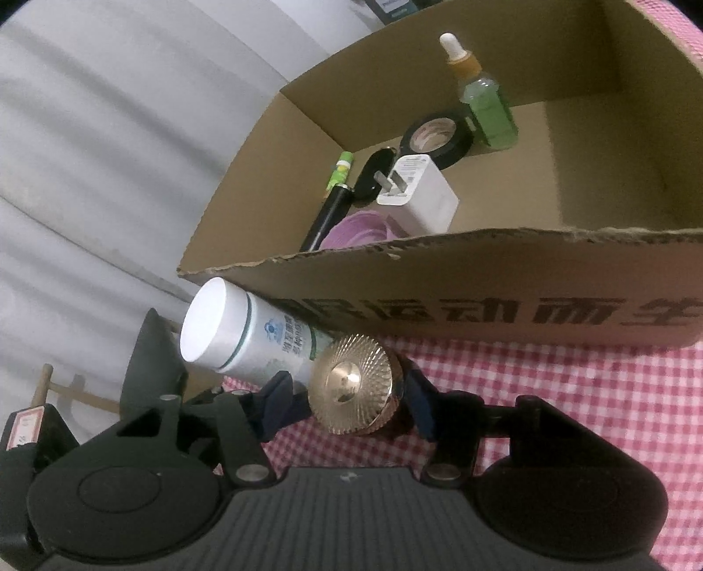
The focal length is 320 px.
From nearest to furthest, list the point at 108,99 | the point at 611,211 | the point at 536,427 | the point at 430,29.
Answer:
the point at 536,427, the point at 611,211, the point at 430,29, the point at 108,99

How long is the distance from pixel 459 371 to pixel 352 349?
69 millimetres

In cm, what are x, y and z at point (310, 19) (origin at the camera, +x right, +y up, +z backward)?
(-15.8, 117.0, -99.4)

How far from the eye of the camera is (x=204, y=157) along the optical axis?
107.5cm

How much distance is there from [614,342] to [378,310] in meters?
0.120

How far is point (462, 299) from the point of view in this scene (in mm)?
120

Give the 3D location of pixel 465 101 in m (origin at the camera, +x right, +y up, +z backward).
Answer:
(0.082, 0.140, -0.191)

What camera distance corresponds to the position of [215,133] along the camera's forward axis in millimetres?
1071

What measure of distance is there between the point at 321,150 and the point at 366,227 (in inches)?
4.87

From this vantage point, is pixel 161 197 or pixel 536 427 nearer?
pixel 536 427

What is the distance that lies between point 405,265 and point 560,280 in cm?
4.9

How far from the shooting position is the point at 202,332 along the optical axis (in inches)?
6.56

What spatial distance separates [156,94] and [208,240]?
1.112 metres

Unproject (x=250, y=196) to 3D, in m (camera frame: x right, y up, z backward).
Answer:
(-0.084, 0.088, -0.265)

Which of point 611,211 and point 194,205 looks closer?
point 611,211

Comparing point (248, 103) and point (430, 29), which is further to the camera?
point (248, 103)

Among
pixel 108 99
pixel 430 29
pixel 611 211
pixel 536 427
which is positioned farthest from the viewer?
pixel 108 99

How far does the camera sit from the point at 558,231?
0.063m

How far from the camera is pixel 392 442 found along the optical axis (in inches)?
7.34

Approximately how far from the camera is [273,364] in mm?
182

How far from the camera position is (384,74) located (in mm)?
240

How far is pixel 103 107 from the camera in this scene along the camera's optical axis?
2.468ft

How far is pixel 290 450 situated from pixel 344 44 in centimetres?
155.8
